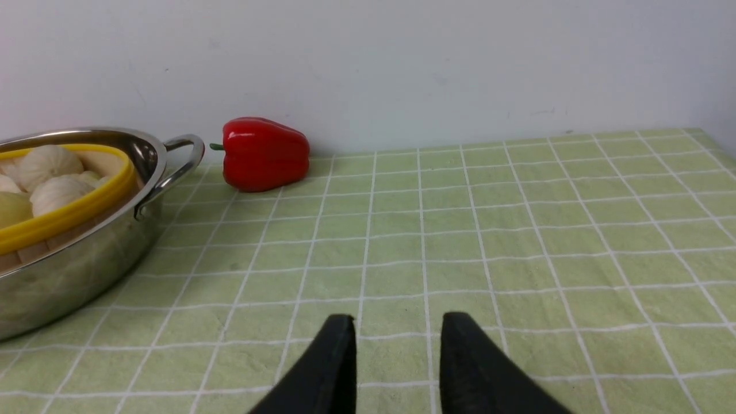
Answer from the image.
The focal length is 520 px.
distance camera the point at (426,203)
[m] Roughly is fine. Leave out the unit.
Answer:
0.47
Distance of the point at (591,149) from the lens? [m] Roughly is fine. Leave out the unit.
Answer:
0.52
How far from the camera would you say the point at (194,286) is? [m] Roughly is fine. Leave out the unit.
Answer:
0.40
